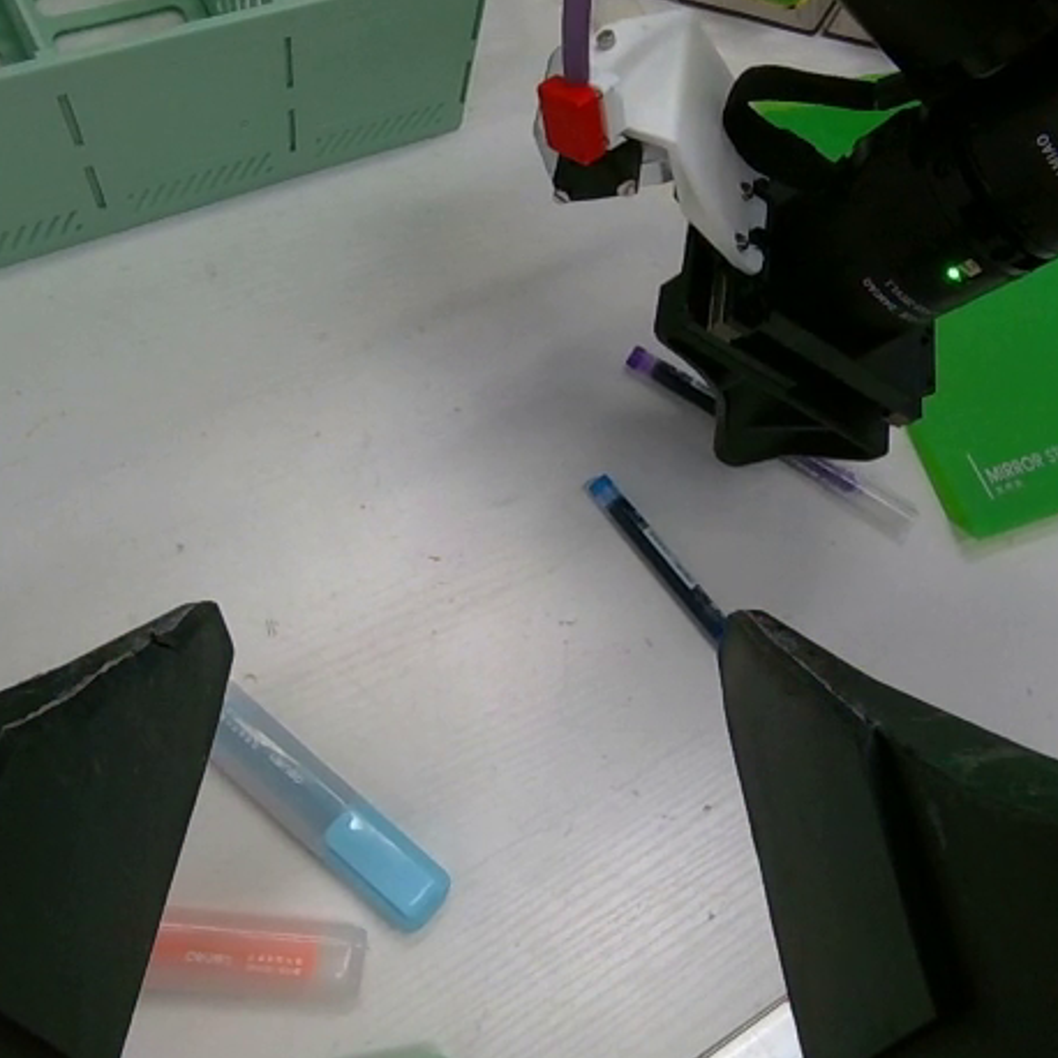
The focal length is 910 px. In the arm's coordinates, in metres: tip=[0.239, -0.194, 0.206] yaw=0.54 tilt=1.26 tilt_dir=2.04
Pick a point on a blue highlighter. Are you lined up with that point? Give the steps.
Blue highlighter: pixel (333, 823)
Spot straight below the gripper: (381, 761)
Error right in the image ≈ -0.016 m
Error up in the image ≈ -0.022 m
Image right, in the arm's axes = (cos(yaw), sin(yaw)) = (cos(0.54), sin(0.54)) = (0.858, 0.514)
Image up, in the arm's axes = (-sin(yaw), cos(yaw)) = (-0.514, 0.858)
Move = error right * image right + error up * image up = -0.016 * (0.858, 0.514) + (-0.022) * (-0.514, 0.858) = (-0.002, -0.027) m
Goal = tip + move = (0.239, -0.194) + (-0.002, -0.027) = (0.237, -0.221) m
Distance to move = sqrt((-0.002)^2 + (-0.027)^2) = 0.027 m
Lined up (within 0.02 m)? 0.027 >= 0.02, so no
